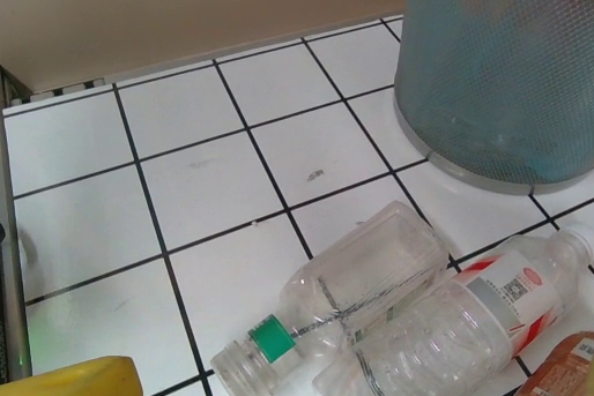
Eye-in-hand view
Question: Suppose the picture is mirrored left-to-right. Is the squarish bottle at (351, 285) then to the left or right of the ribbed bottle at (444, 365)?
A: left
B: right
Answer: B

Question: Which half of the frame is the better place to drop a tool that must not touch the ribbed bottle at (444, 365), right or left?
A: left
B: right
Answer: A

